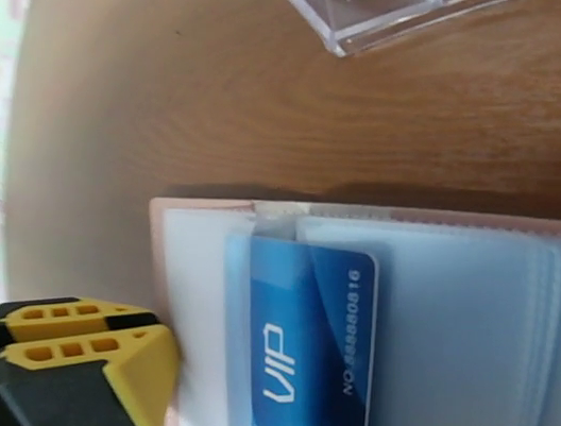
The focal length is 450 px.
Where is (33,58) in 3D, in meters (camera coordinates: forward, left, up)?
(0.383, 0.255, 0.160)

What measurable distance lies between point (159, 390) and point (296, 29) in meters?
0.123

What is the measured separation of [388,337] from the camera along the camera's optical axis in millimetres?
90

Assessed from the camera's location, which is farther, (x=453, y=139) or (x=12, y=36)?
(x=12, y=36)

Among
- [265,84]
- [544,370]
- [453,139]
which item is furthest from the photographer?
[265,84]

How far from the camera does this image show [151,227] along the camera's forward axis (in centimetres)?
17.9

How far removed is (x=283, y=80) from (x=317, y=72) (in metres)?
0.013

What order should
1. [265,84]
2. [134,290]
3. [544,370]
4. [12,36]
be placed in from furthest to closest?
[12,36] → [134,290] → [265,84] → [544,370]

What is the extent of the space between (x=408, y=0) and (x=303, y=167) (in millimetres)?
53

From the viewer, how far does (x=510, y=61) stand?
0.266 ft

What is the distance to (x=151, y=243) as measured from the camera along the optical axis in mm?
181

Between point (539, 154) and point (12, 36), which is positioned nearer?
point (539, 154)

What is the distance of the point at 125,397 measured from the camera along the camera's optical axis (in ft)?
0.406

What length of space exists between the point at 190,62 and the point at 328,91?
2.82 inches

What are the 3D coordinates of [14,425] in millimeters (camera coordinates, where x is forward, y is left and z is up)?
(106, 83, -62)

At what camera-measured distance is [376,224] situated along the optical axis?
9.4 cm

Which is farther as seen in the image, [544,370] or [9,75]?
[9,75]

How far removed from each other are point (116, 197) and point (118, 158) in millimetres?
18

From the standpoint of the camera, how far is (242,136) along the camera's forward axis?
0.141 metres

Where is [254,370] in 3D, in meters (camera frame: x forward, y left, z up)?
(0.115, 0.007, -0.042)

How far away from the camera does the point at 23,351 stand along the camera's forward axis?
11.7cm

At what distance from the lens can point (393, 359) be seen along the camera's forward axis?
89mm
